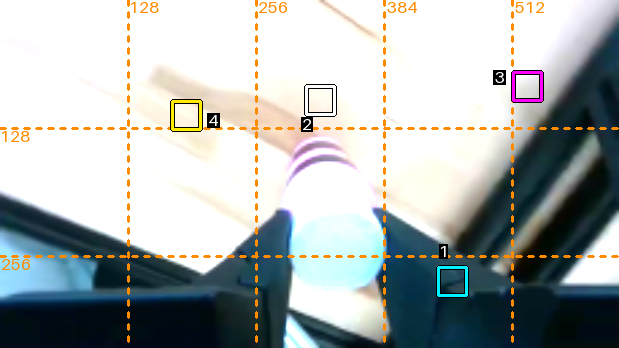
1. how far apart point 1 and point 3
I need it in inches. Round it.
approximately 7 inches
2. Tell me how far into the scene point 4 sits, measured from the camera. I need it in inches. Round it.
approximately 7 inches
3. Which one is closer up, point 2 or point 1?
point 1
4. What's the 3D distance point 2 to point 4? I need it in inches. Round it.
approximately 3 inches
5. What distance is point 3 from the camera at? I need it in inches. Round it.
approximately 8 inches
